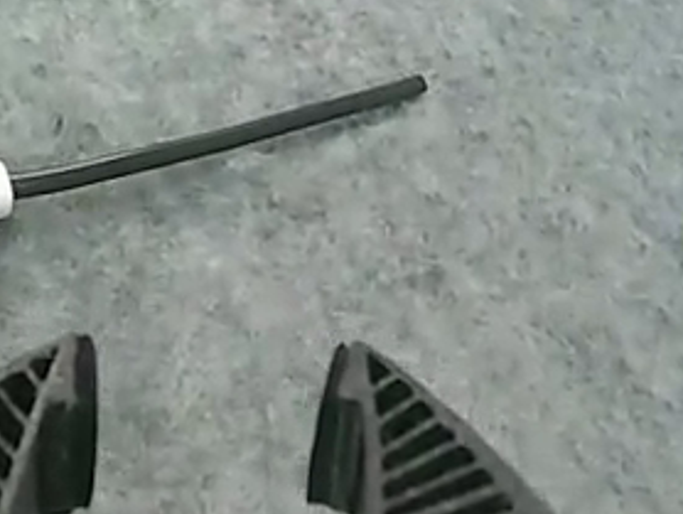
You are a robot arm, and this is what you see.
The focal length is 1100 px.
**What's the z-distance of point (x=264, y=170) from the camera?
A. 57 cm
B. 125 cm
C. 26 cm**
C

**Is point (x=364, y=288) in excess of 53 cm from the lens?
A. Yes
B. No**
B

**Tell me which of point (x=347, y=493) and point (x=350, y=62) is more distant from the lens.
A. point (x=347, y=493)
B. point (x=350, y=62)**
B

